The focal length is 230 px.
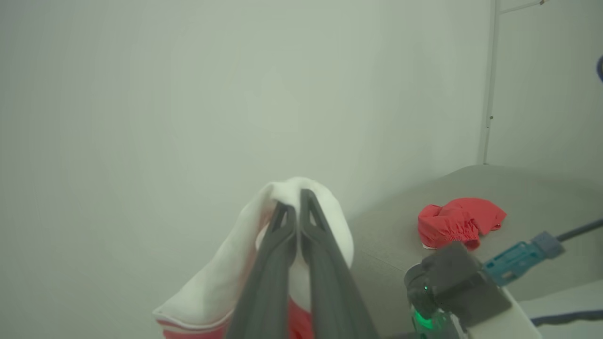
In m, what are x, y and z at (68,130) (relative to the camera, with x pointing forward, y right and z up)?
(0.412, -0.444, 0.093)

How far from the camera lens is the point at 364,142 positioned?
0.870 m

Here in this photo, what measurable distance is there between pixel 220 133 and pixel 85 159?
0.275m

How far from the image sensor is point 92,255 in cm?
47.0

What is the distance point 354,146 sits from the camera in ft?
2.768

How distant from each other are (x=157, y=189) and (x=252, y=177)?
23.3 cm

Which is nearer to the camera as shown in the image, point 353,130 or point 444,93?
point 353,130

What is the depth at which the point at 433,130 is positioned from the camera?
101.9 centimetres

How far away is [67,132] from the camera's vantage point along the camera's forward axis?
1.352 feet

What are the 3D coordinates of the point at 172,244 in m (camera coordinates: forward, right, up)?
(0.561, -0.322, -0.160)

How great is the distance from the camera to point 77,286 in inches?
18.16

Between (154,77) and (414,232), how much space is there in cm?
73.2

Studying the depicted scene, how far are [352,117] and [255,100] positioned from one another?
1.183ft

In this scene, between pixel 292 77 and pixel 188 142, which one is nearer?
pixel 188 142

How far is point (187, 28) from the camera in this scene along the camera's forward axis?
19.38 inches

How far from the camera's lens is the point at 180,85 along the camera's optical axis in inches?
19.99

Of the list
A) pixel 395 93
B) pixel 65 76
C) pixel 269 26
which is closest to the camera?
pixel 65 76

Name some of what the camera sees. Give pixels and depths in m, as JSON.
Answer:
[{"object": "seat cushion", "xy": [391, 235], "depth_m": 0.640}]
